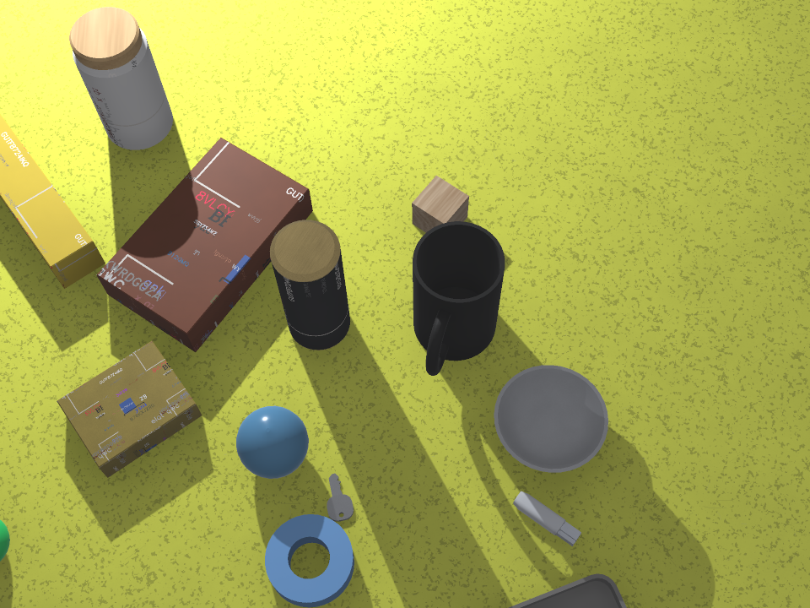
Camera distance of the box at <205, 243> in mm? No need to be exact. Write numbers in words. nine hundred twelve millimetres
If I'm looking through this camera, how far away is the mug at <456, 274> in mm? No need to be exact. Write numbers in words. nine hundred eight millimetres
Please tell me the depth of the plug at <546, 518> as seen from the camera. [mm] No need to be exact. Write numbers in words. eight hundred thirty millimetres
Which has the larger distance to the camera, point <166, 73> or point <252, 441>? point <166, 73>
